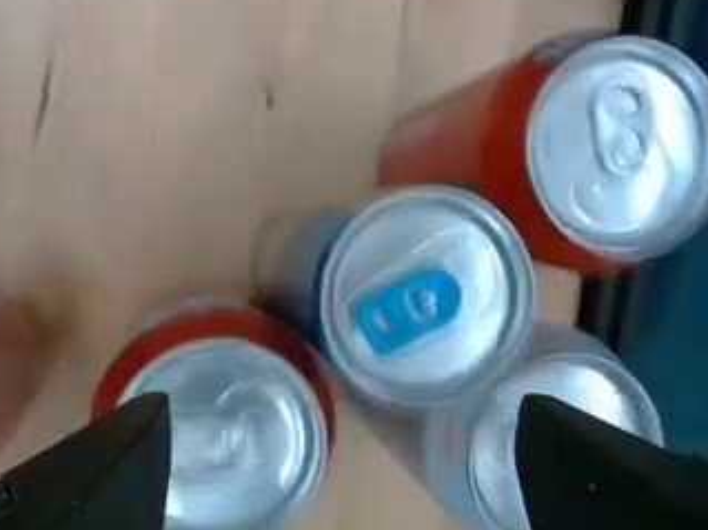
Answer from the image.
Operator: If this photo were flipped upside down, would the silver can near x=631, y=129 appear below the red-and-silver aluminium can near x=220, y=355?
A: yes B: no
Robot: A
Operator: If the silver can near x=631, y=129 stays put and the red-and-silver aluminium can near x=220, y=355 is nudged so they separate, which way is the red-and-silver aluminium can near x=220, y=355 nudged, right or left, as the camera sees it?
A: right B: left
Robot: B
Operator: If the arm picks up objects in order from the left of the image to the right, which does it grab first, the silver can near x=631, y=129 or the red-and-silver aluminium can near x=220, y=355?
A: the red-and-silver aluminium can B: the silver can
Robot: A
